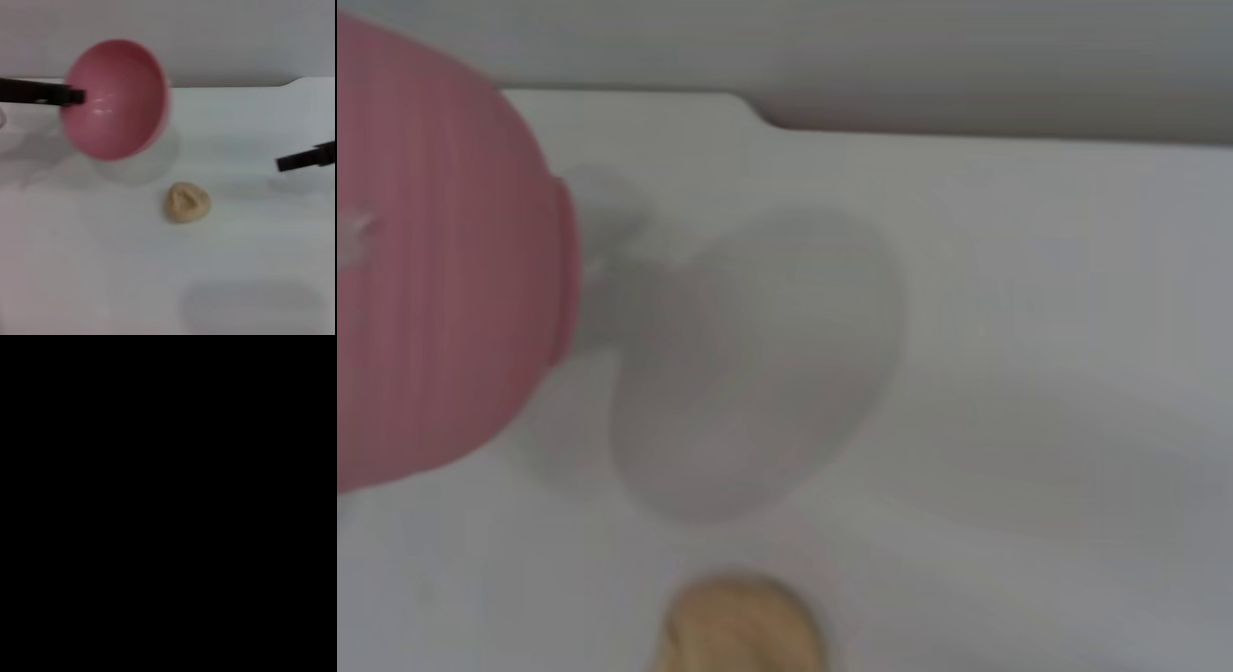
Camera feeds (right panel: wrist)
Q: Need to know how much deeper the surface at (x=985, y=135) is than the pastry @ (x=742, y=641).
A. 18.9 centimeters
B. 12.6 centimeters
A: B
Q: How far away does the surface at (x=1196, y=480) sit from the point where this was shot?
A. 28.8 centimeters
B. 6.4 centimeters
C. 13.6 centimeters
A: A
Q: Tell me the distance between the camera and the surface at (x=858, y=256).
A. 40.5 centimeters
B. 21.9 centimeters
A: A
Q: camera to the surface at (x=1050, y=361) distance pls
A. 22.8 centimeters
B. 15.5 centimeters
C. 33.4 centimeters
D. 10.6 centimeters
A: C
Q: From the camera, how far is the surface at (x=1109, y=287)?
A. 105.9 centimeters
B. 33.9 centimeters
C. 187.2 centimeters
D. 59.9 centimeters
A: B
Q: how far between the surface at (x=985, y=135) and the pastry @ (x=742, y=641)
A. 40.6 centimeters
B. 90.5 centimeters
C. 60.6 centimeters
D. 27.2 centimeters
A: D
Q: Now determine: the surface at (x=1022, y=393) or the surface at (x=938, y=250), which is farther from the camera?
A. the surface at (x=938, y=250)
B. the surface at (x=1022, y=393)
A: A
